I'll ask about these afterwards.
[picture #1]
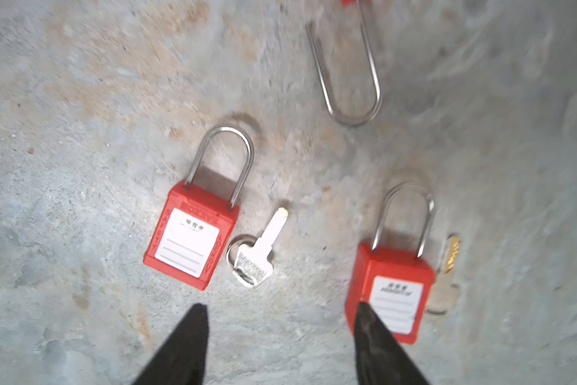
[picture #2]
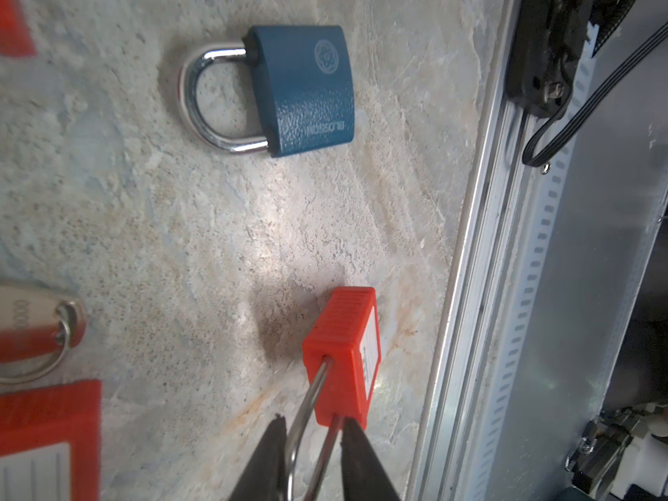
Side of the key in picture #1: right.
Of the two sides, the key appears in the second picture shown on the left.
